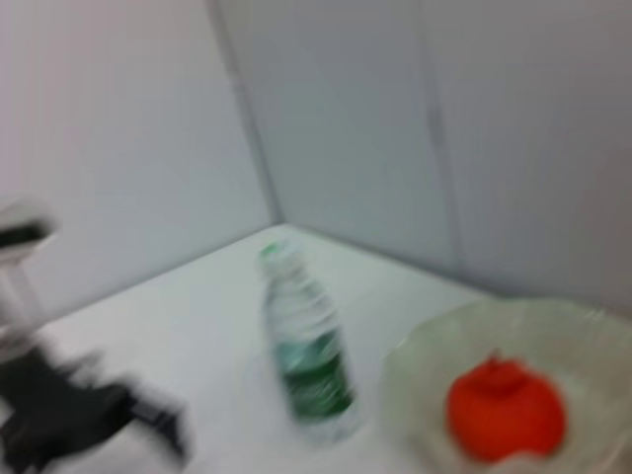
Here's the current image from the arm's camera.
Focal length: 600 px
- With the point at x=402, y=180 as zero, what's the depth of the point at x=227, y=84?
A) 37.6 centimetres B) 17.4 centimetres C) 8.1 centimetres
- B)
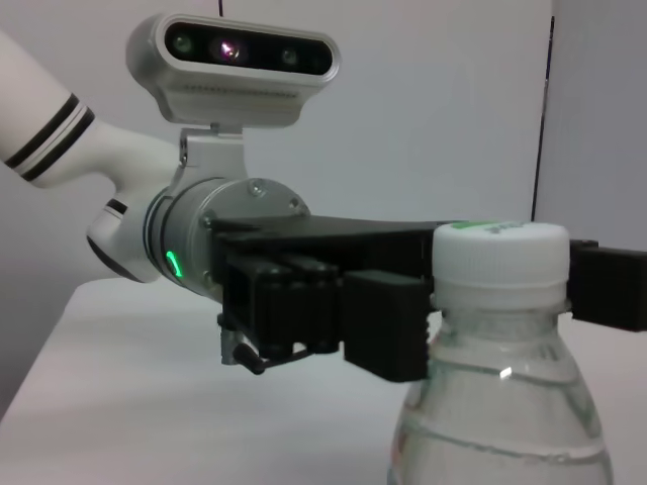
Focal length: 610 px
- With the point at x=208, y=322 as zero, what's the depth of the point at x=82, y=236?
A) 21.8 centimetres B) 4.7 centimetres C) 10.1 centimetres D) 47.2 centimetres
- C)
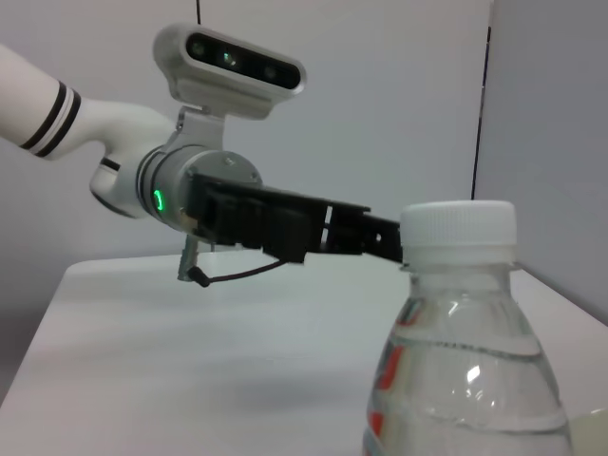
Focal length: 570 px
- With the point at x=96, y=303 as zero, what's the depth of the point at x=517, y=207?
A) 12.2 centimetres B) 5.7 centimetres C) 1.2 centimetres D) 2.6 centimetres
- A)
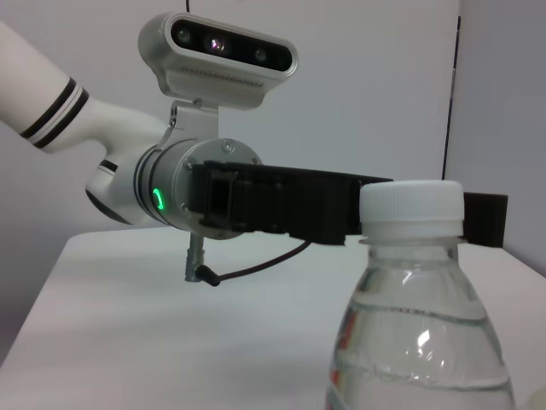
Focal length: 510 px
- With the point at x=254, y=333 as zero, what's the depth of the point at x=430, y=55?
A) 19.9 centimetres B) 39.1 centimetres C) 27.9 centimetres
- C)
